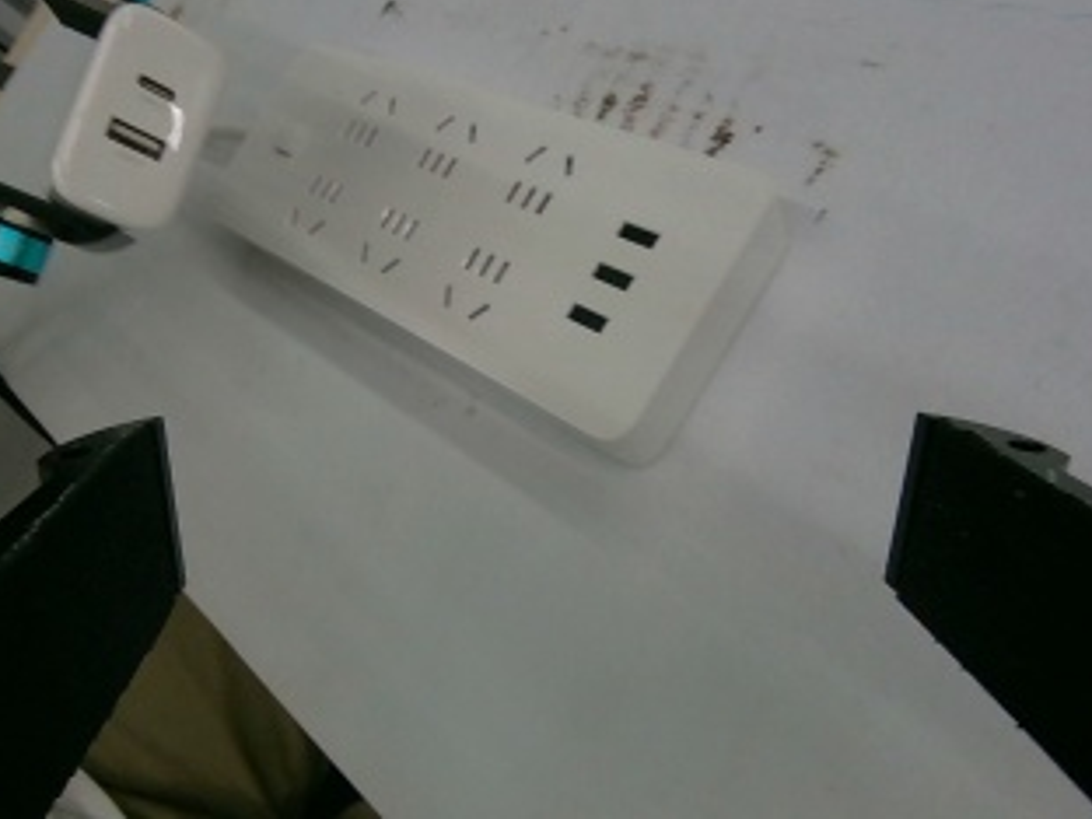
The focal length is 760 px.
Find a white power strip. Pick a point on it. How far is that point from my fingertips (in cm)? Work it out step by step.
Where the fingertips would meet: at (510, 442), depth ≈ 11.2 cm
White power strip: at (568, 250), depth ≈ 22.7 cm
Forward = object depth − fingertip depth = 22.7 − 11.2 = 11.5 cm
Right of the fingertips ≈ 2.6 cm
Down from the fingertips ≈ -5.1 cm
Total distance = √(forward² + right² + down²) = √(11.5² + 2.6² + (-5.1)²) = 12.8 cm
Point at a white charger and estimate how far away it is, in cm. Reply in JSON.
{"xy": [148, 89], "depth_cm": 16.7}
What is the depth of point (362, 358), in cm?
29.2
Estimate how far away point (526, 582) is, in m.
0.233
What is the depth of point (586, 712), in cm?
21.3
